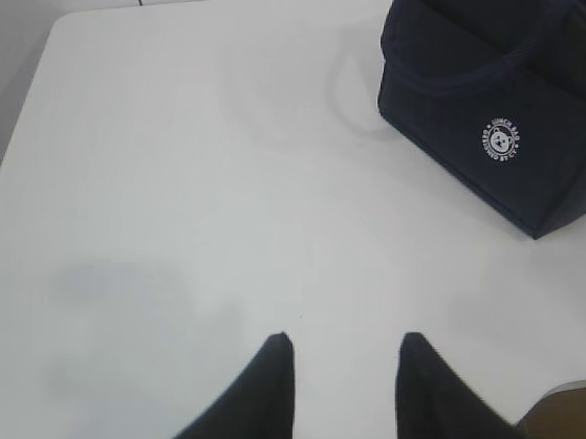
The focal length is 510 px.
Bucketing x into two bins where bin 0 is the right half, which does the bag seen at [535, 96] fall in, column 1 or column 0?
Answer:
column 0
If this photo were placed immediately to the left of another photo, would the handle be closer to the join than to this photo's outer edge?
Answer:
yes
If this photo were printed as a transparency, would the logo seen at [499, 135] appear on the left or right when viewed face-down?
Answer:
left
